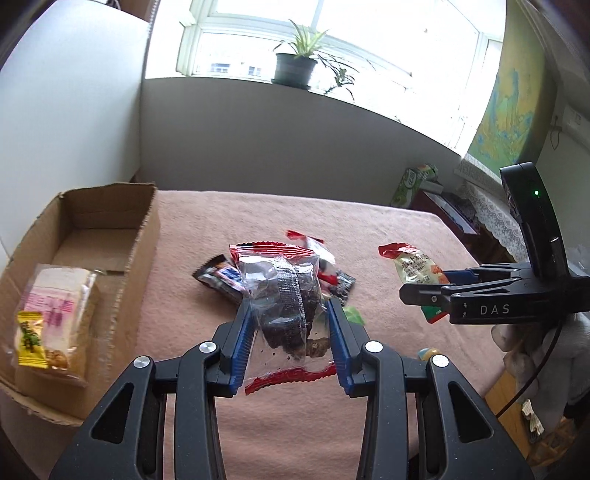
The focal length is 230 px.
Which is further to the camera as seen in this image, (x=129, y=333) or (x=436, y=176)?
(x=436, y=176)

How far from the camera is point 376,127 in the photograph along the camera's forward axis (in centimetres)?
76.1

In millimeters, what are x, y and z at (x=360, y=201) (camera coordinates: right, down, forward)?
(319, -200, 993)

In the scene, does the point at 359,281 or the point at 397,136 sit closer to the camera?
the point at 359,281

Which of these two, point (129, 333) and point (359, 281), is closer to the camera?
point (129, 333)

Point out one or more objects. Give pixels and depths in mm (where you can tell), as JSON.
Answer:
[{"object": "clear dark-snack packet", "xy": [285, 307]}, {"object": "cardboard box", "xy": [140, 236], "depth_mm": 162}]

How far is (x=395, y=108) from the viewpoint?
1421 millimetres

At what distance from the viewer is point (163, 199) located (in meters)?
0.309

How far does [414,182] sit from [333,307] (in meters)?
0.993

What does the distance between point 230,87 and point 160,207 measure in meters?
0.509

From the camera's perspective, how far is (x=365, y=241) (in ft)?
1.153

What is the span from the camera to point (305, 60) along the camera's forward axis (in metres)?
0.548

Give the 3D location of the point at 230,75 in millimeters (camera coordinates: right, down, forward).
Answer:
(-373, -1057, 1081)

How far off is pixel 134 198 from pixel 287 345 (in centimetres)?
25.3

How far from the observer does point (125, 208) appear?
231 millimetres

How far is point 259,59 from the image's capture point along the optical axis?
3.447ft

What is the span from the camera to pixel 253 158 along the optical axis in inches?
29.26

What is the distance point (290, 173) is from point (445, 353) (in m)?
0.757
